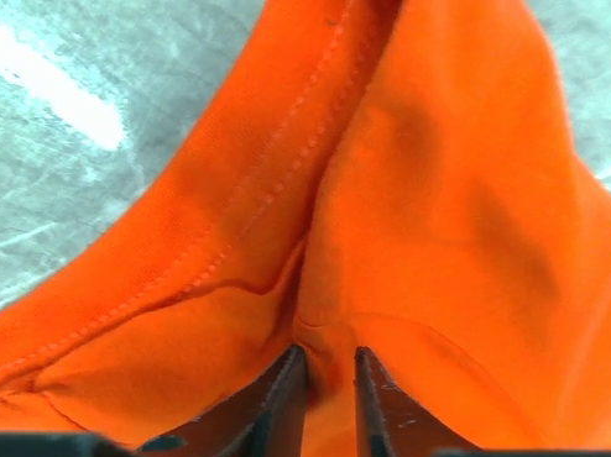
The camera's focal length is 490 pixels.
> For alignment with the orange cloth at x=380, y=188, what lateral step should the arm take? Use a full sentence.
The off-center distance of the orange cloth at x=380, y=188 from the gripper centerline is 1.5 centimeters to the right.
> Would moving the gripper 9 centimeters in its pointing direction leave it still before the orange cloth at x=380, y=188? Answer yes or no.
no
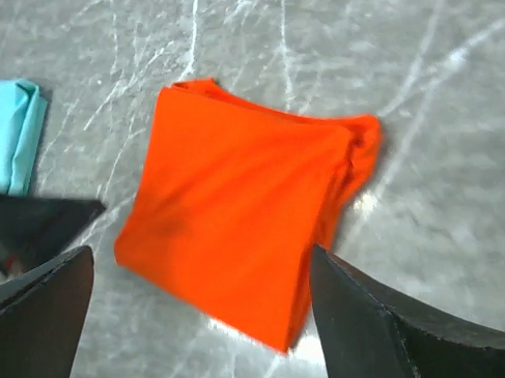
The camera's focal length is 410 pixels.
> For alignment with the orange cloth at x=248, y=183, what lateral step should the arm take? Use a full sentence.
The off-center distance of the orange cloth at x=248, y=183 from the gripper centerline is 3.6 centimeters to the right.
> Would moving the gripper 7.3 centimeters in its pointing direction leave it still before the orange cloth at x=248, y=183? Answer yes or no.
yes
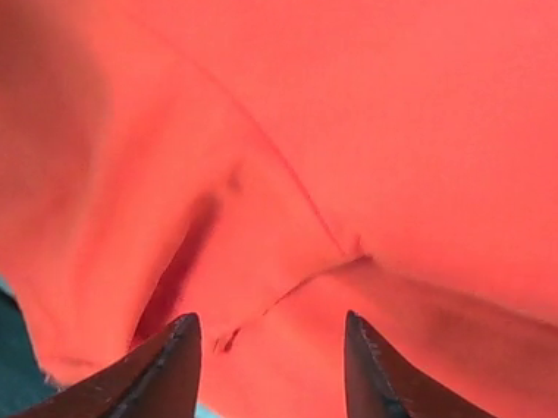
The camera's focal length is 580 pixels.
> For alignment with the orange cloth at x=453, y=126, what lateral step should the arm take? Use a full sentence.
The off-center distance of the orange cloth at x=453, y=126 from the gripper centerline is 4.9 centimeters to the right.
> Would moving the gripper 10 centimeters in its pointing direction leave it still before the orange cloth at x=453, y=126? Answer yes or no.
no
